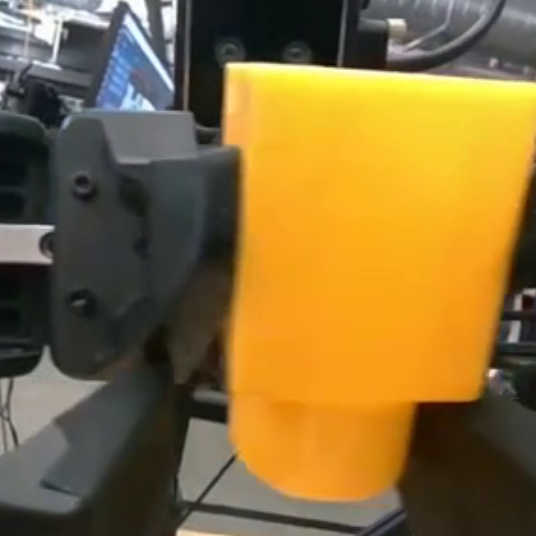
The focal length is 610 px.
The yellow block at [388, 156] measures 3.0 cm across.
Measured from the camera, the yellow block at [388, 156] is 6.2 cm away.
